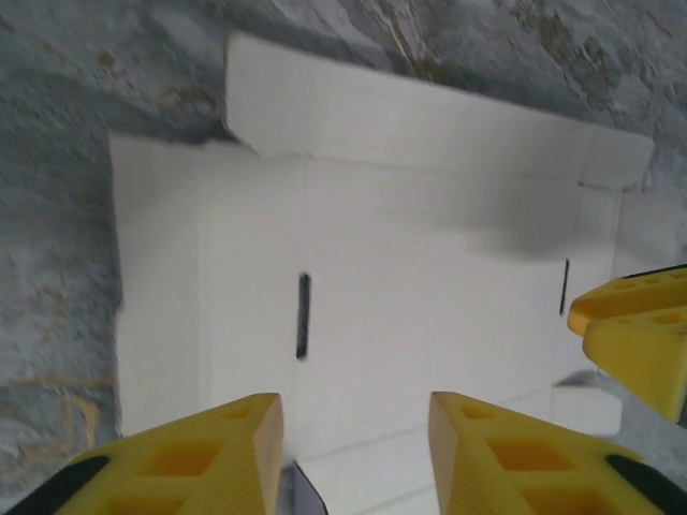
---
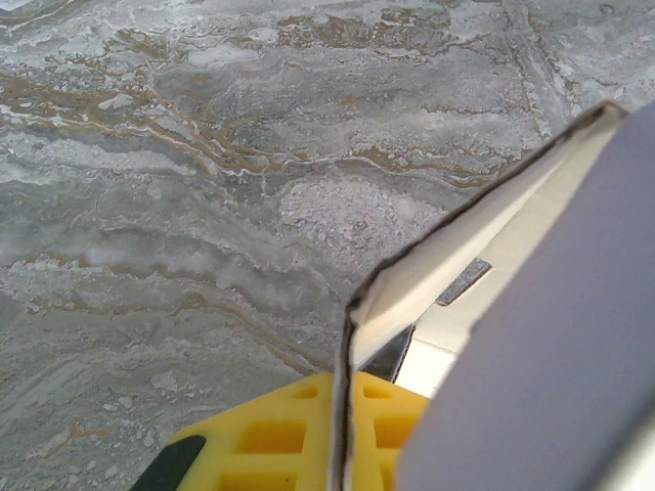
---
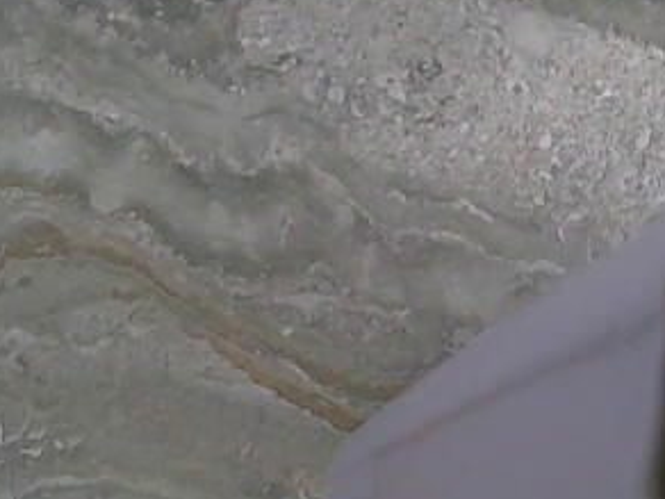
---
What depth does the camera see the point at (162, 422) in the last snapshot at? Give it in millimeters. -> The point at (162, 422) in the last snapshot sits about 163 millimeters away.
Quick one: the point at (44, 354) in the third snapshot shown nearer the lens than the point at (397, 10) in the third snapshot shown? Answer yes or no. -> yes
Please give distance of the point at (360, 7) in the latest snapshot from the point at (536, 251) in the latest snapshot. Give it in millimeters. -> Roughly 65 millimeters.
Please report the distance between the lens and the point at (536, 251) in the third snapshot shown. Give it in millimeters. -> The point at (536, 251) in the third snapshot shown sits about 181 millimeters away.
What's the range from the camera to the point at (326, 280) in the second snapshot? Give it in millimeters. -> It's about 188 millimeters away.
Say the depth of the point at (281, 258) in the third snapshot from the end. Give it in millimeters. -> About 187 millimeters from the camera.
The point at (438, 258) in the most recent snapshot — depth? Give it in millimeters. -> Approximately 178 millimeters.
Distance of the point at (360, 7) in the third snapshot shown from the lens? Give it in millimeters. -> Around 195 millimeters.
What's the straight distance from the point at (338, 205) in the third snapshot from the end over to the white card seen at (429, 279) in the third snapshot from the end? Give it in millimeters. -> Estimated: 69 millimeters.
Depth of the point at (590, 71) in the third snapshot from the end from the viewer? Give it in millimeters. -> Close to 293 millimeters.
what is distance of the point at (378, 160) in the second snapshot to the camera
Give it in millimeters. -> Depth: 218 millimeters.
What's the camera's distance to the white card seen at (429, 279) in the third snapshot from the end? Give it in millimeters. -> 232 millimeters or so.
